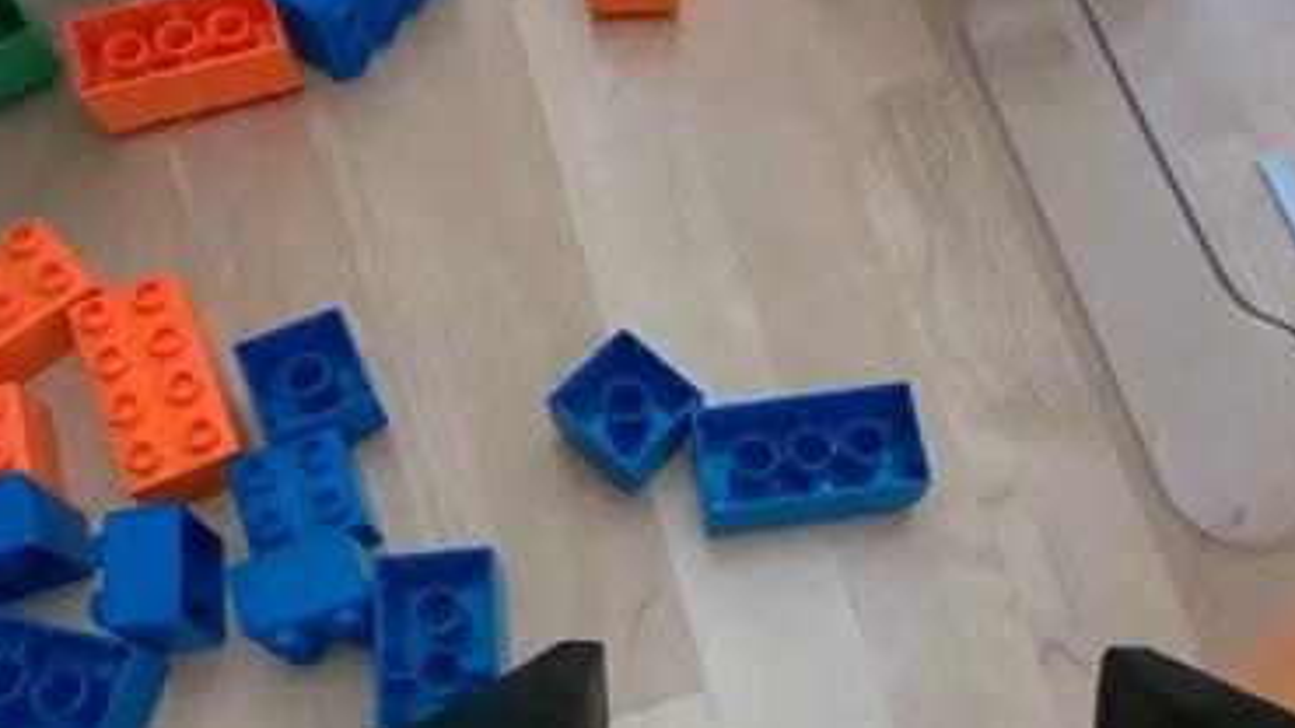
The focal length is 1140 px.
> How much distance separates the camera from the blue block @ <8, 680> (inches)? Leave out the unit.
11.5
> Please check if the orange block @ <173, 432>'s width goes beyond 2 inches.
no
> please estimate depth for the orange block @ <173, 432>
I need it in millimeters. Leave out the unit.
314
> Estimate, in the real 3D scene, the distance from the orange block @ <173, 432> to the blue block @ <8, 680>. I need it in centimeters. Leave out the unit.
7.6
